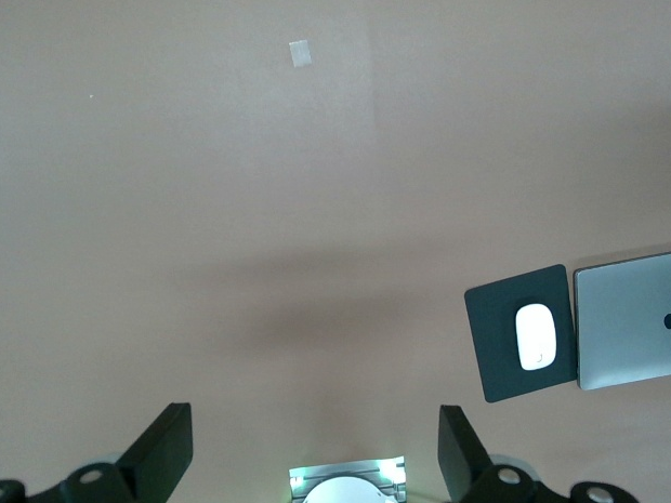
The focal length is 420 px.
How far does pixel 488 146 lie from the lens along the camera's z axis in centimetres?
58.8

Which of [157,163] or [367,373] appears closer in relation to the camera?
[157,163]

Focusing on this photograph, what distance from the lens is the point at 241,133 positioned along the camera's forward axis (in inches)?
22.55

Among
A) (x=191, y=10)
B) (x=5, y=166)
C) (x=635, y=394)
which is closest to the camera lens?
(x=191, y=10)

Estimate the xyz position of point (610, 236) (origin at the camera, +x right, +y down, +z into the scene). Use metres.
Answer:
(0.419, -0.023, 0.625)

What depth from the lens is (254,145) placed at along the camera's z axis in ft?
1.893

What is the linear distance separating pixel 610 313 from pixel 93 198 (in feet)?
2.596

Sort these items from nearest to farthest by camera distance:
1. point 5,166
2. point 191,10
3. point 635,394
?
point 191,10 → point 5,166 → point 635,394

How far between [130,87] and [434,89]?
1.327ft

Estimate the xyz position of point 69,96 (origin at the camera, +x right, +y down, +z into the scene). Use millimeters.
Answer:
(-349, -203, 554)

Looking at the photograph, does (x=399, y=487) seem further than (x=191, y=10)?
Yes

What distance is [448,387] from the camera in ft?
2.213

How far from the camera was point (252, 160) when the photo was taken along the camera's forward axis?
58.1 cm

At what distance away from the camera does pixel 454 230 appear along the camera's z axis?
615mm

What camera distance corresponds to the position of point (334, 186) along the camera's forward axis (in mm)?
594

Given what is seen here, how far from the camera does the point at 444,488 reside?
721 millimetres

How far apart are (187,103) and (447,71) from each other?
13.81 inches

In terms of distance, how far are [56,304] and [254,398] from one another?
0.325 metres

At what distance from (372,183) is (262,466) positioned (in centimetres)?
49.9

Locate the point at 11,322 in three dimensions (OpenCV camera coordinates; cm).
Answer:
(-47.7, 10.5, 62.0)

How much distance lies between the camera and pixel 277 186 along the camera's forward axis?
0.591 metres

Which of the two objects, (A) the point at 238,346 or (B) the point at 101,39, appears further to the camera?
(A) the point at 238,346

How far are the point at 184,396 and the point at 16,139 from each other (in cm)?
43.3
